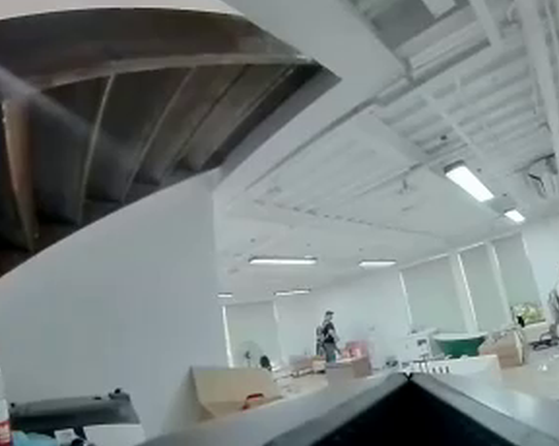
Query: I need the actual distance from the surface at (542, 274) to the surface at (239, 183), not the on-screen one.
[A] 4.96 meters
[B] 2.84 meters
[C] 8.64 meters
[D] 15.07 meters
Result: A
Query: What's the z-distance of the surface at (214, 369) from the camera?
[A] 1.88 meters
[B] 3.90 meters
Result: A
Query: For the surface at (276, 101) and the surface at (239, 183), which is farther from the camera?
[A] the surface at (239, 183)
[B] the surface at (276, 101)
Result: A
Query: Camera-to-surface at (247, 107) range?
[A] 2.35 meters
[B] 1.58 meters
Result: B
